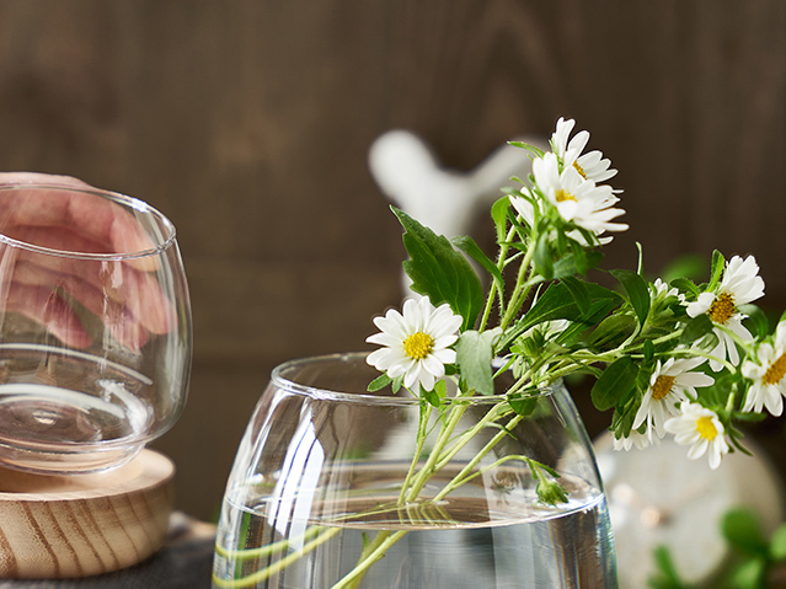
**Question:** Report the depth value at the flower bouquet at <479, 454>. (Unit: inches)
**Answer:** approx. 24.3 inches

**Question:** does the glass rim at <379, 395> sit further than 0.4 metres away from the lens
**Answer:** yes

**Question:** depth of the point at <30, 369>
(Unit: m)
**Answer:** approx. 0.664 metres

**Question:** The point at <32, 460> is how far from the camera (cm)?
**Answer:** approx. 67.7 centimetres

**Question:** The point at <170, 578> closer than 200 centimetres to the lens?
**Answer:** yes

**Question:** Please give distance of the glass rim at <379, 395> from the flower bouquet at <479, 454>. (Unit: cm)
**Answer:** approx. 5.5 centimetres

